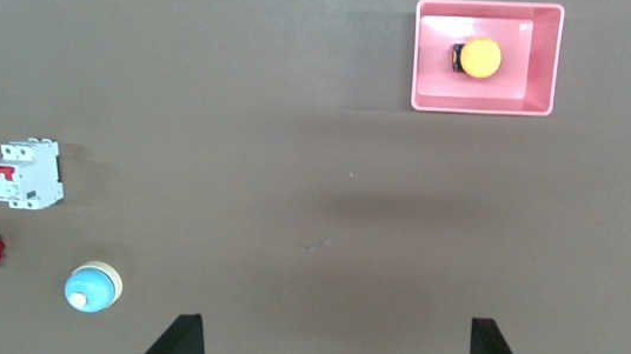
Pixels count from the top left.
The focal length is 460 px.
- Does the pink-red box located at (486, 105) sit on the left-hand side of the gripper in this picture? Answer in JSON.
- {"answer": false}
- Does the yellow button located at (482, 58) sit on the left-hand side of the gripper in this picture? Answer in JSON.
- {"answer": false}
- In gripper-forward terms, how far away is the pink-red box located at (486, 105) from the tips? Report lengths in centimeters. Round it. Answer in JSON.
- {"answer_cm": 35}
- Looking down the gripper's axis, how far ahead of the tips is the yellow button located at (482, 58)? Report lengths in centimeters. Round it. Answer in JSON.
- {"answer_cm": 29}
